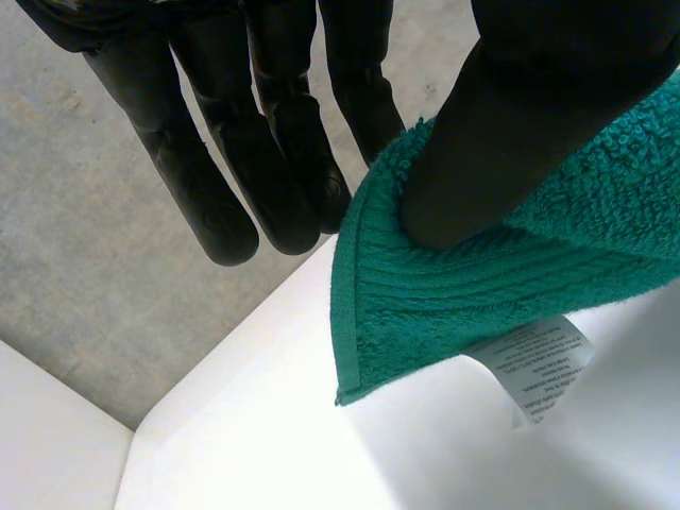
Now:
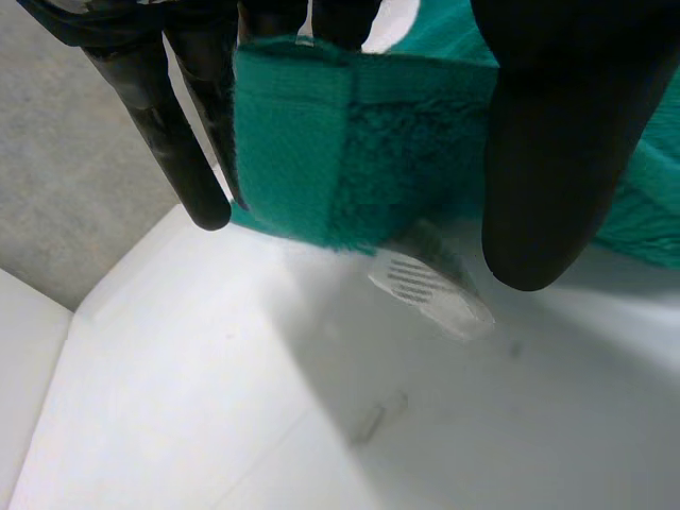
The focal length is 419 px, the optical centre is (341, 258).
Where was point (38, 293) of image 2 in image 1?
[106, 416]
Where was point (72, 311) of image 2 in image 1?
[132, 430]
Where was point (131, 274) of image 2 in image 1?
[186, 411]
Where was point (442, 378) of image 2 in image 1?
out of view
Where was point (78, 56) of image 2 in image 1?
[158, 219]
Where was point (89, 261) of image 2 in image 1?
[151, 385]
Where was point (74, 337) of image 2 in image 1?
[134, 468]
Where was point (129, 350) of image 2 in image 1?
out of view
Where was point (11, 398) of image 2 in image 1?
out of view
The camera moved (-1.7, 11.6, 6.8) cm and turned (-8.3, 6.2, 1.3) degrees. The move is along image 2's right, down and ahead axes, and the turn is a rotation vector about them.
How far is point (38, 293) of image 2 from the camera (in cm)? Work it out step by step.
Match in image 1: (106, 416)
Lens distortion: small
Corrected for the turn = (106, 416) rotated by (8.3, -6.2, -1.3) degrees = (58, 364)
Shift in y = 364 - 293 = 71 px
Pixels from centre = 364 - 258 = 106 px
Depth = (focal length * move down - pixels from centre * move ahead) / shift = (419 * 11.6 - 106 * 6.8) / 71 = (4860.4 - 720.8) / 71 = 4139.6 / 71 = 58.3 cm
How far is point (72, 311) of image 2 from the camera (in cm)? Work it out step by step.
Match in image 1: (132, 430)
Lens distortion: small
Corrected for the turn = (132, 430) rotated by (8.3, -6.2, -1.3) degrees = (88, 376)
Shift in y = 376 - 311 = 65 px
Pixels from centre = 376 - 258 = 118 px
Depth = (focal length * move down - pixels from centre * move ahead) / shift = (419 * 11.6 - 118 * 6.8) / 65 = (4860.4 - 802.4) / 65 = 4058 / 65 = 62.4 cm
